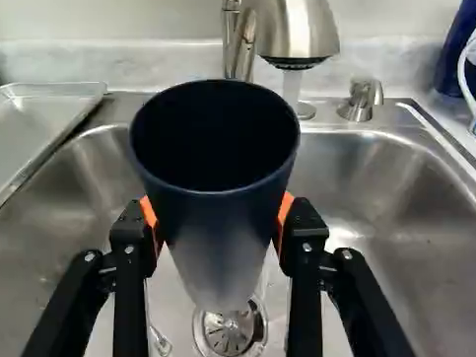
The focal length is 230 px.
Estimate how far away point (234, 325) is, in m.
0.353
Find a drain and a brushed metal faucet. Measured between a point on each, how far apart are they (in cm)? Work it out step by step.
Drain: pixel (232, 338), depth ~ 34.1 cm
Brushed metal faucet: pixel (278, 18), depth ~ 14.3 cm
Gap across the image ~ 36.0 cm
Depth gap = 34.1 - 14.3 = 19.8 cm
Total distance = sqrt(gap across the image**2 + depth gap**2) = sqrt(36.0**2 + 19.8**2) = 41.1 cm
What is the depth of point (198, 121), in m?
0.157
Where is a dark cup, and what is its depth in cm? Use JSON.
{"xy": [214, 142], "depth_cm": 16.8}
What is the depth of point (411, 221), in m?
0.328
